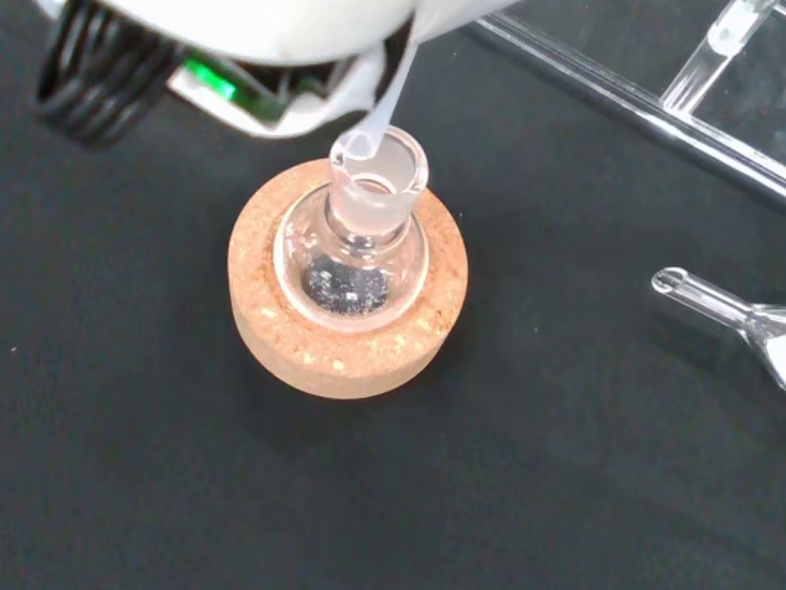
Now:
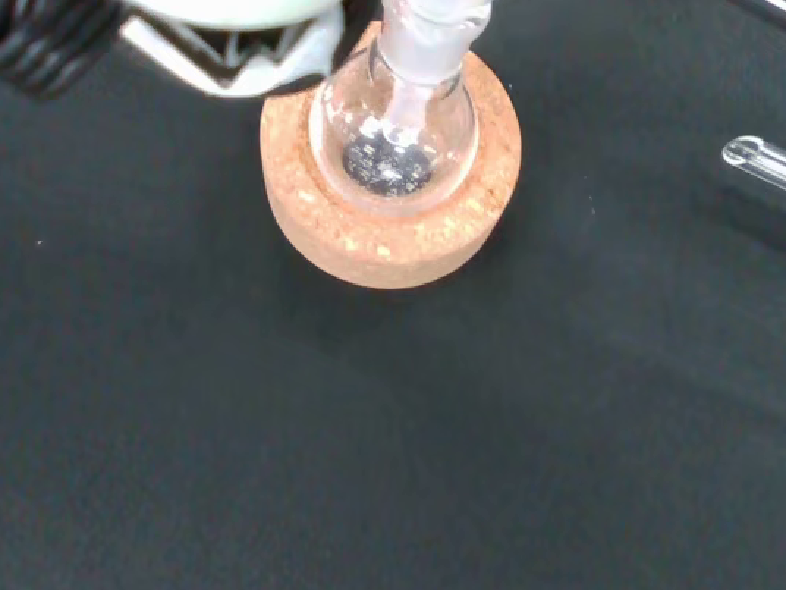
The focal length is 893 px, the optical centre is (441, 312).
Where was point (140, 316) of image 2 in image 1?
[105, 422]
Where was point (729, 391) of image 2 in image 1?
[660, 502]
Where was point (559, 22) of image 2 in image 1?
[506, 160]
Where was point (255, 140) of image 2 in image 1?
[224, 258]
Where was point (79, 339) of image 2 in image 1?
[46, 443]
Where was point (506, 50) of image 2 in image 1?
[457, 181]
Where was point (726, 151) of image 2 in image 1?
[655, 280]
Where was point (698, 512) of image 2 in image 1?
out of view
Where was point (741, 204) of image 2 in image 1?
[670, 327]
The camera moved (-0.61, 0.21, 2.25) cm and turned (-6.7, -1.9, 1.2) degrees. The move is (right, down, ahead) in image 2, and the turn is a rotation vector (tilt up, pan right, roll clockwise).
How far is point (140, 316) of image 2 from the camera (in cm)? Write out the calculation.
Match in image 1: (105, 422)
Lens distortion: small
With the camera's turn undone = (105, 422) rotated by (6.7, 1.9, -1.2) degrees = (142, 323)
Disparity in y = 323 - 316 = 7 px, too small to triangulate
Depth ≈ 27.3 cm
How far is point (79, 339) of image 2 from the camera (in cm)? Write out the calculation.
Match in image 1: (46, 443)
Lens distortion: small
With the camera's turn undone = (46, 443) rotated by (6.7, 1.9, -1.2) degrees = (87, 344)
Disparity in x = 87 - 79 = 8 px, too small to triangulate
Depth ≈ 26.9 cm
